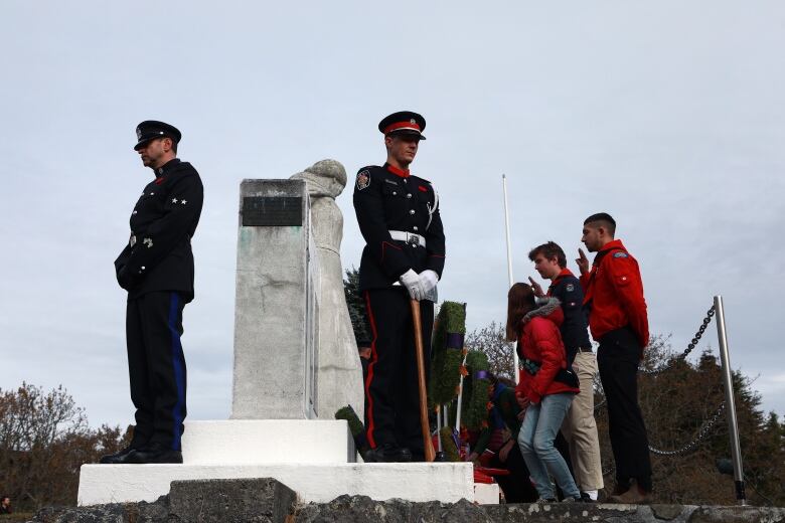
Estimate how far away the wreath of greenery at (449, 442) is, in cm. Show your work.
Edges: (447, 427), (452, 461)
Real size ≈ 33.7 cm
Size in pixels = √((452 − 447)² + (461 − 427)²) = 34 px
Focal length ≈ 830 px
Depth = focal length × real size ÷ size in pixels = 830 × 33.7 ÷ 34 = 822.7 cm
